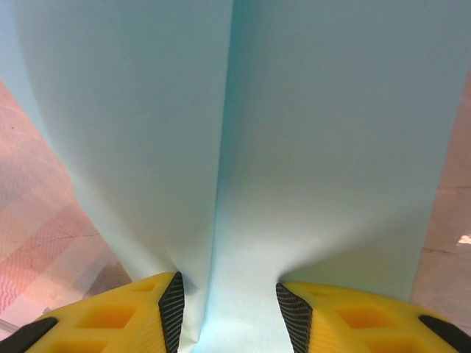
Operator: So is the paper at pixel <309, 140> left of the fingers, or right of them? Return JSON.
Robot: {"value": "right"}
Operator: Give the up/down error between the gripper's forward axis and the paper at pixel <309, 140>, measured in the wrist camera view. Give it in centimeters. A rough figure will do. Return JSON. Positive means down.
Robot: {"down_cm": -6}
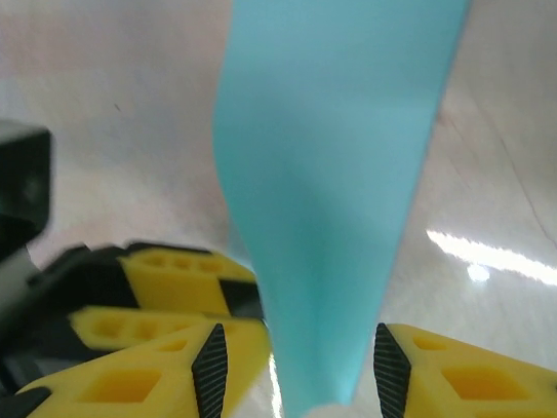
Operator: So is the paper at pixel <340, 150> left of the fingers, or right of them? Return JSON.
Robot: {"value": "right"}
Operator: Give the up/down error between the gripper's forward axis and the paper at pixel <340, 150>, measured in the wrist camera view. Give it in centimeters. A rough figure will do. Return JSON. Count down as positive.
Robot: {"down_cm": -2}
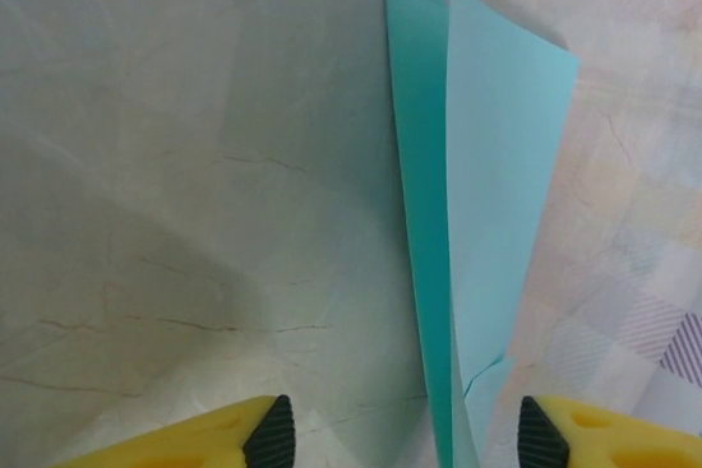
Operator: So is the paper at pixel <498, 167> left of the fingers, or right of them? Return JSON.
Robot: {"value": "right"}
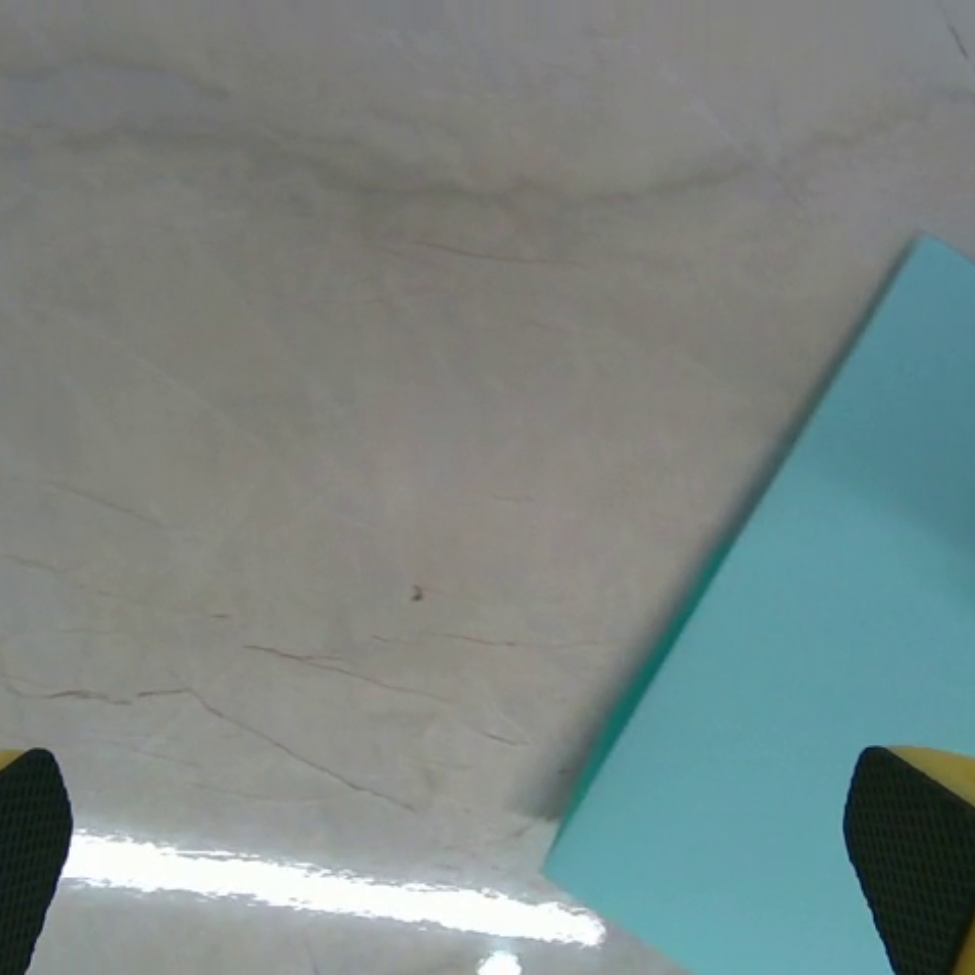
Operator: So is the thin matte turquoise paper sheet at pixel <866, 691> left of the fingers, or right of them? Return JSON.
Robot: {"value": "right"}
